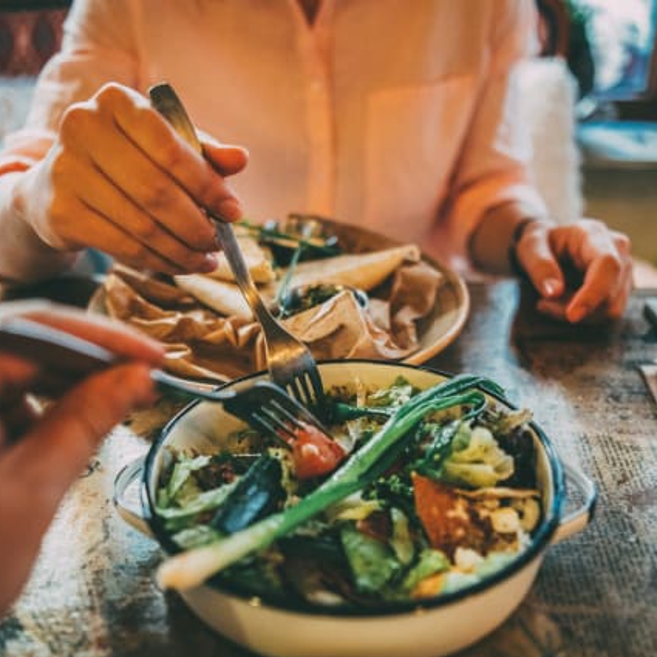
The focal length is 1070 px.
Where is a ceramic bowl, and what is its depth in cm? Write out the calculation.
Position in the image: (368, 625)
Opposite edges: (146, 523), (535, 574)
Span in pixels = √((535 - 146)² + (574 - 523)²) = 392 px
Physical span ≈ 15.4 cm
Depth = focal length × physical span / span in pixels = 1070 × 15.4 / 392 = 42.0 cm
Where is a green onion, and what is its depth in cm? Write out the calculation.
Position in the image: (328, 490)
Opposite edges: (164, 586), (486, 379)
Span in pixels = √((486 - 164)² + (586 - 379)²) = 383 px
Physical span ≈ 16.4 cm
Depth = focal length × physical span / span in pixels = 1070 × 16.4 / 383 = 45.8 cm
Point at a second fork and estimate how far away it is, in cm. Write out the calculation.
Position in the image: (275, 334)
Opposite edges: (158, 84), (313, 408)
Span in pixels = √((313 - 158)² + (408 - 84)²) = 359 px
Physical span ≈ 19.1 cm
Depth = focal length × physical span / span in pixels = 1070 × 19.1 / 359 = 56.9 cm
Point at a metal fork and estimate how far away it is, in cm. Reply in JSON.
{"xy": [93, 357], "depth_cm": 38.6}
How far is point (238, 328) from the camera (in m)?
0.640
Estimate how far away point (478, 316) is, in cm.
74.1
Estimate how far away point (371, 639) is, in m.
0.413
